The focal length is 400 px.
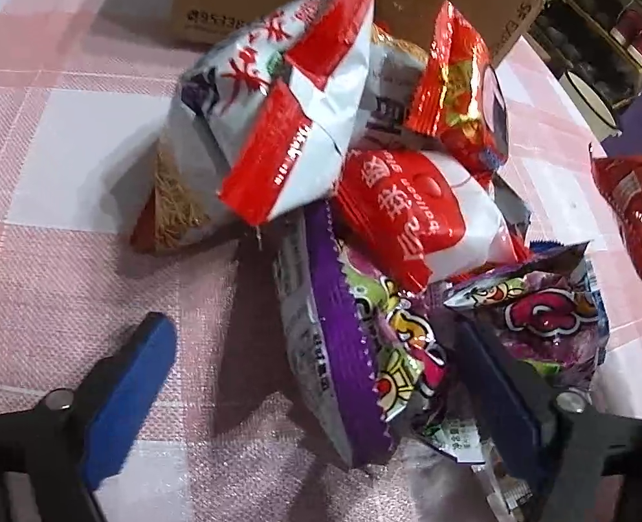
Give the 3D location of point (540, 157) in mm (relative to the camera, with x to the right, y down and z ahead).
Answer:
(226, -100, 355)

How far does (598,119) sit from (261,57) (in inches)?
62.31

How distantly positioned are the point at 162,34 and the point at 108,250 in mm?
185

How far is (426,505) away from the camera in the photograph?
166 millimetres

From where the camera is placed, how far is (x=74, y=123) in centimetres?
19.2

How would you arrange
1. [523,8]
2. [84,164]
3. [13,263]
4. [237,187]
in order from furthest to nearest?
1. [523,8]
2. [84,164]
3. [13,263]
4. [237,187]

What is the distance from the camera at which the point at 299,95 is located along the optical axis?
0.121 metres

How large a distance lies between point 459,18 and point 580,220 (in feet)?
0.868

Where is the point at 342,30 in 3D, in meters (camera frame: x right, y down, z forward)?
(0.008, -0.083, 0.127)

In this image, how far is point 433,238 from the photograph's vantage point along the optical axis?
14.8 cm

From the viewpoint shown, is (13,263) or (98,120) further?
(98,120)

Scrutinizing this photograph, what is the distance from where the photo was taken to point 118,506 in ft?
0.405

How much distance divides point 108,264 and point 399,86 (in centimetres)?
16.5

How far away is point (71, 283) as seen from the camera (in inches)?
6.19

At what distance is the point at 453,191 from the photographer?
15.9cm

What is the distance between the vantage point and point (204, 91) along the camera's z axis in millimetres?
125

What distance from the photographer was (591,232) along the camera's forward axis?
330 mm

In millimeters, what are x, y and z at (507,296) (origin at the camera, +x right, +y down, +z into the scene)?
(82, 18, 162)

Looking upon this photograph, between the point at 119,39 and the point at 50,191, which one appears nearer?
the point at 50,191

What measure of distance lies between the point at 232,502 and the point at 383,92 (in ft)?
0.650

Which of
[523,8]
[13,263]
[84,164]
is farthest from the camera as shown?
[523,8]

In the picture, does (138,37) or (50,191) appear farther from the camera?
(138,37)

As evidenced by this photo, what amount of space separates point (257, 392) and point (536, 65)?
0.611m
